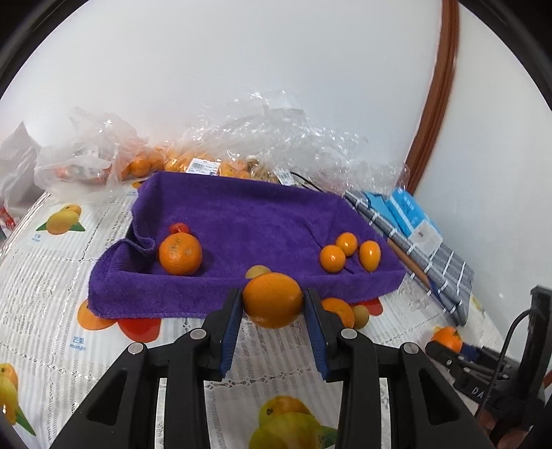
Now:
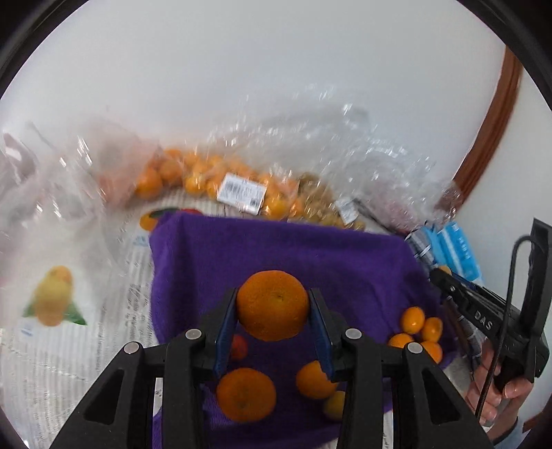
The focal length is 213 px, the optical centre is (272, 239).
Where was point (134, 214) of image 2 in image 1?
[128, 182]
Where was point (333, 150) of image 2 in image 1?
[275, 140]
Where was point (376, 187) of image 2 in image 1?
[317, 165]
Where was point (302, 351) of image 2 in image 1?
[234, 247]
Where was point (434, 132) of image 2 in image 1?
[371, 119]
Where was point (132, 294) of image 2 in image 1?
[121, 216]
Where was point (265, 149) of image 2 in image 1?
[222, 142]
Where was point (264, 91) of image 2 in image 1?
[221, 103]
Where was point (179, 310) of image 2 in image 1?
[150, 210]
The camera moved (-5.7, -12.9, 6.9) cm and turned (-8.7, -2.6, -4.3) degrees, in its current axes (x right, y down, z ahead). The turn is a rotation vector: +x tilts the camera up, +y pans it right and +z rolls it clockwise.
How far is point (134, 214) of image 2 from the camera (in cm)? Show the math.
In image 1: (128, 182)
Lens distortion: too large to triangulate
Depth ~ 21.3 cm
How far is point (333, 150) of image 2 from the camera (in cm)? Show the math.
In image 1: (275, 140)
Lens distortion: too large to triangulate
Depth ~ 31.4 cm
